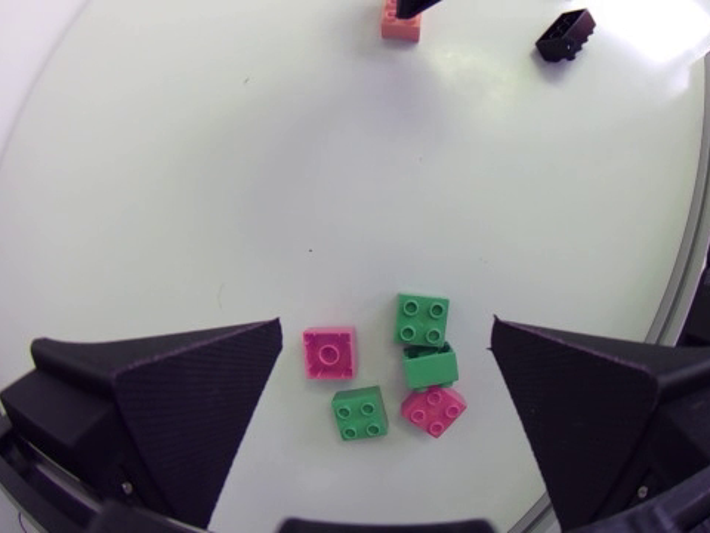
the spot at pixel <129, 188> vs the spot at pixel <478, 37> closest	spot at pixel <478, 37>
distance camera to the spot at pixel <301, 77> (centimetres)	23.5
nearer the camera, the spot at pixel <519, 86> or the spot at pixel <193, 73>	spot at pixel <519, 86>
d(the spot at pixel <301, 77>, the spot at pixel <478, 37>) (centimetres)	15.1
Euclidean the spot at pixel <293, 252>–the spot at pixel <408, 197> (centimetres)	8.8
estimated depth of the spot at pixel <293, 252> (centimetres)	23.3
